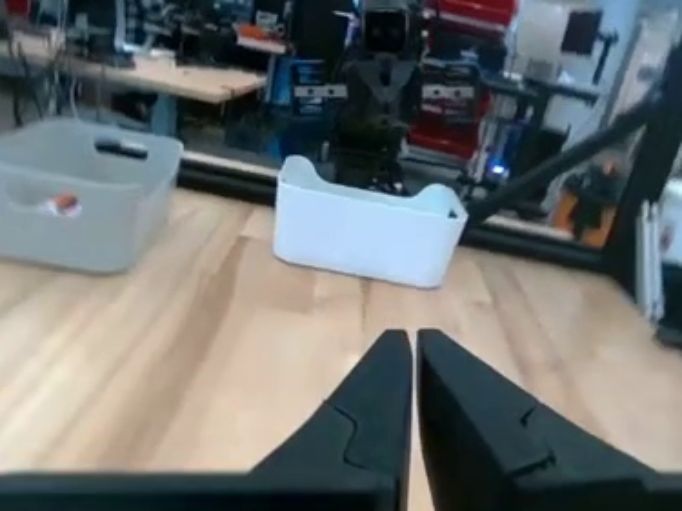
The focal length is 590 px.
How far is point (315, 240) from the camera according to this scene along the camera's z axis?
60.4 centimetres

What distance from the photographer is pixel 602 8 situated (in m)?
4.080

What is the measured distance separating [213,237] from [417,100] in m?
0.257

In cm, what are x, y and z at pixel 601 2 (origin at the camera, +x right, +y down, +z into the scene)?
(183.6, -178.3, 407.3)

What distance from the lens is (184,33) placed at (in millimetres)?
3176

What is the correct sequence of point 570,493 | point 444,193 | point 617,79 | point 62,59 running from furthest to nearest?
point 617,79 → point 62,59 → point 444,193 → point 570,493

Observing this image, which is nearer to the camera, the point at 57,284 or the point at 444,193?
the point at 57,284

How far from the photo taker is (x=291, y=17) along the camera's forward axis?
3.682 meters

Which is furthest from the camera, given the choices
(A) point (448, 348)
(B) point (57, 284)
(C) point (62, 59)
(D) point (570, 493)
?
(C) point (62, 59)

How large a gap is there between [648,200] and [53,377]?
27.42 inches

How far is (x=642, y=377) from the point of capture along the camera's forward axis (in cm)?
53.0

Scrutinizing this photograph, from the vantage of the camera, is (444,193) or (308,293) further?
(444,193)

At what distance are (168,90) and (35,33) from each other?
54.2 cm

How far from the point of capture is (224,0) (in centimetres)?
361.3

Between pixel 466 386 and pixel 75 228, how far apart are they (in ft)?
1.548

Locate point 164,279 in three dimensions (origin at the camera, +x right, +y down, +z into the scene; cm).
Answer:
(-15.6, 2.1, 52.9)

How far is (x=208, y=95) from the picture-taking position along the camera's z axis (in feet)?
6.546

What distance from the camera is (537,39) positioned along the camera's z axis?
4.184 meters

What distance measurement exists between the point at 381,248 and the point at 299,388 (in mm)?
225

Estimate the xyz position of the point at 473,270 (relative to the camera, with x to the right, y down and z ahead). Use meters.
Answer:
(0.159, 0.018, 0.701)

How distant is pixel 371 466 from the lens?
0.197 ft

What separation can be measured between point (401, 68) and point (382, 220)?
0.147 metres

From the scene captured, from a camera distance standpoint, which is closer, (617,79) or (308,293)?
(308,293)
